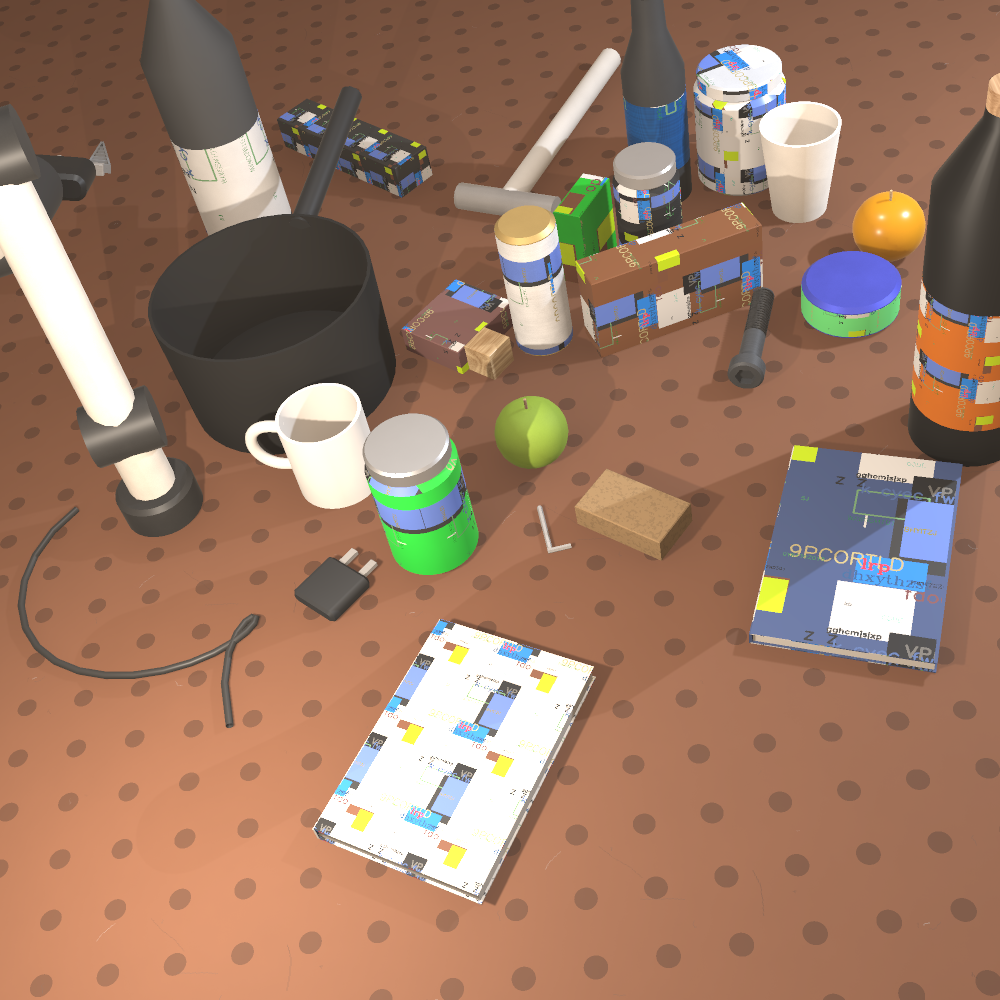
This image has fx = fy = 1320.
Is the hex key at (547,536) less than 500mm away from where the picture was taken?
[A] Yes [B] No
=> [B]
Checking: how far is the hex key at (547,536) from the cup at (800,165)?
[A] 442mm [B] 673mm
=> [A]
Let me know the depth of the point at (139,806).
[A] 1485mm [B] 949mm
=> [B]
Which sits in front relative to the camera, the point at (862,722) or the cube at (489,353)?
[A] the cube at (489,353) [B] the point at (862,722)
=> [B]
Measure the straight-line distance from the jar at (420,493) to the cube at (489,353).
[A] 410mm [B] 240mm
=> [B]
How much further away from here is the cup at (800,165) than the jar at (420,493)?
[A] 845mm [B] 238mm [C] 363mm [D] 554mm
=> [B]
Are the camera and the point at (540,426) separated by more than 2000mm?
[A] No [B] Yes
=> [A]
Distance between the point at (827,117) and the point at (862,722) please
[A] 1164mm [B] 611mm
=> [B]
